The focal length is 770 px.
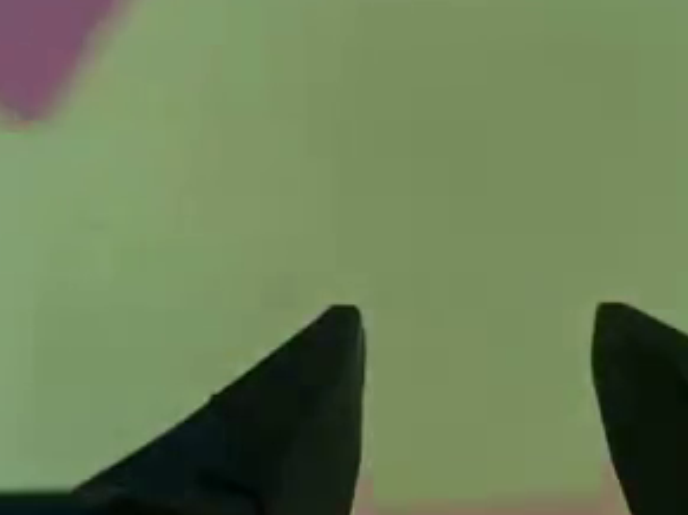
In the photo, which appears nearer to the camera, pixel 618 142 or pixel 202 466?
pixel 202 466

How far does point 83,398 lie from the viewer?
168 mm

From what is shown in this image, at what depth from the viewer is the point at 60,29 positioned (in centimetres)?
15.1

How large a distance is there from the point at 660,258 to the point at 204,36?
104 millimetres

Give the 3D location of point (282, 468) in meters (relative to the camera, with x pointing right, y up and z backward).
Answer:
(-0.005, -0.017, -0.063)

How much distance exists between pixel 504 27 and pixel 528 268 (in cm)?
5.0

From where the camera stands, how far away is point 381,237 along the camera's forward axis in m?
0.16

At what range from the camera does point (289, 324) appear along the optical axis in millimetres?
163

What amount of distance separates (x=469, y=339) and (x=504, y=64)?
0.06m

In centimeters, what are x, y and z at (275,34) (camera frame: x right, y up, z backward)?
(-1.3, 4.4, -15.0)

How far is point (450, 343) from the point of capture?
0.16m

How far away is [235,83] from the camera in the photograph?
0.15 metres

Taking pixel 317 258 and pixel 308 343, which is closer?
pixel 308 343

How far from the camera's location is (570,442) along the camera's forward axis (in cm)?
16.7

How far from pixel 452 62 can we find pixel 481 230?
35mm

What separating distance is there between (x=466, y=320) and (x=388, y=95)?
0.05 metres

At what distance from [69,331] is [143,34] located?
0.206ft

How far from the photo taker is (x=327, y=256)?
160 millimetres

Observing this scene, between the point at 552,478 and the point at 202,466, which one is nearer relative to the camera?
the point at 202,466

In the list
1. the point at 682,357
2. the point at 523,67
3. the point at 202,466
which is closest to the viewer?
the point at 202,466

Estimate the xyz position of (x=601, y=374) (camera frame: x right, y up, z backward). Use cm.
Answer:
(3.4, -1.5, -9.9)

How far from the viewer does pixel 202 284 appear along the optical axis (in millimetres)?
162

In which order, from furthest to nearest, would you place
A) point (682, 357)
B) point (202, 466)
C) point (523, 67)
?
point (523, 67) → point (682, 357) → point (202, 466)
